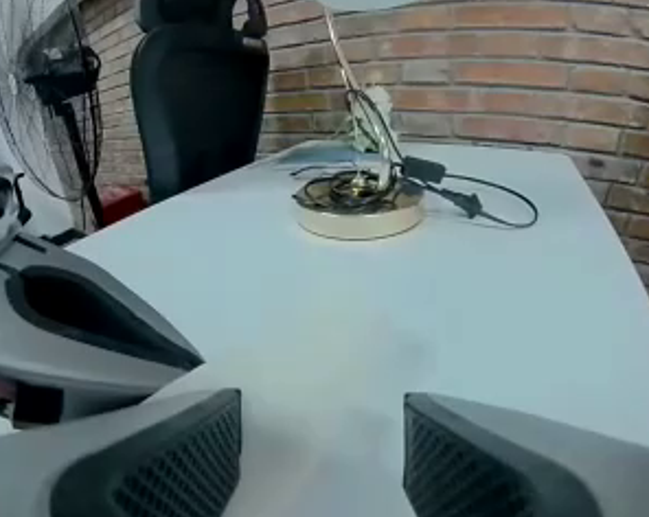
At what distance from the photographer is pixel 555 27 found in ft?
1.546

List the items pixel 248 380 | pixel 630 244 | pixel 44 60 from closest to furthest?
pixel 248 380 < pixel 630 244 < pixel 44 60

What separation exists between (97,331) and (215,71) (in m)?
0.517

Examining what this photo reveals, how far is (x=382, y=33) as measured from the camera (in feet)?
2.105

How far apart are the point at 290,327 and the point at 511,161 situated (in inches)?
20.17

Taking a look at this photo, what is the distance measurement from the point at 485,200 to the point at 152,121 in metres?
0.462

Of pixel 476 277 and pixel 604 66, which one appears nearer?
pixel 476 277

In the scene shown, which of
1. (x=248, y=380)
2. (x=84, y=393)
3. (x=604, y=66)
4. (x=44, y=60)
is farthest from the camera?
(x=44, y=60)

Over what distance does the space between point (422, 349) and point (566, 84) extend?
655 millimetres

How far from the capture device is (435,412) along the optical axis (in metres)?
0.083

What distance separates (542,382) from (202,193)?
486 mm

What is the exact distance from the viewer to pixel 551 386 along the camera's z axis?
0.507 ft

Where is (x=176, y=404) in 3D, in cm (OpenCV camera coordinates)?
(-3.9, 3.9, 8.1)

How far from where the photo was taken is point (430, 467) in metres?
0.081

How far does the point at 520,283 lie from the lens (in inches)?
9.24

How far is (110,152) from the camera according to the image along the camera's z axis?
145.9 cm

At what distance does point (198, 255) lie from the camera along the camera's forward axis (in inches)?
12.69

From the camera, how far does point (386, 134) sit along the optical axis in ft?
0.945

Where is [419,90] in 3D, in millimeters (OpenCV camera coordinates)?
(211, -370, 666)

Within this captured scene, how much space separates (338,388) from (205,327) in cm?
10.8

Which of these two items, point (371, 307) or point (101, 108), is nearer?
point (371, 307)

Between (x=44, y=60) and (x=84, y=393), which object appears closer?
(x=84, y=393)

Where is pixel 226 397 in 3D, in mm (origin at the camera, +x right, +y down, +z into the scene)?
(-29, 42, 95)
